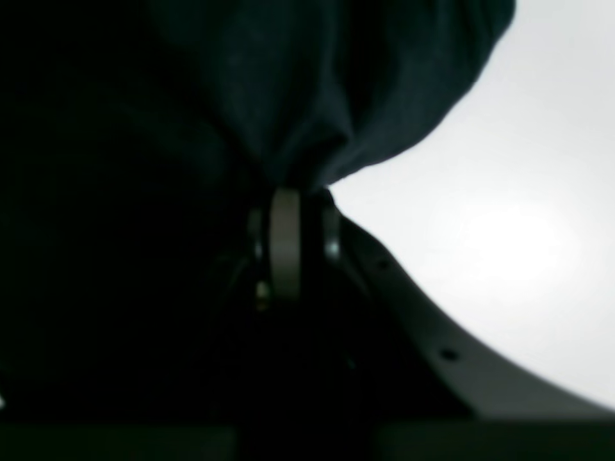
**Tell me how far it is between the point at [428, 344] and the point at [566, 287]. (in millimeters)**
185

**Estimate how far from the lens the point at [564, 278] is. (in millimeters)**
197

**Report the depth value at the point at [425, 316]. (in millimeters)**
67

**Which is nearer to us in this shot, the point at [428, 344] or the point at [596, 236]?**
point at [428, 344]

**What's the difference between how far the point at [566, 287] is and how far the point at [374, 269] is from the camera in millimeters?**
115

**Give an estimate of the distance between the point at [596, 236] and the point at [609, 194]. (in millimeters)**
24

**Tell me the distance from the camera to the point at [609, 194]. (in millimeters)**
192

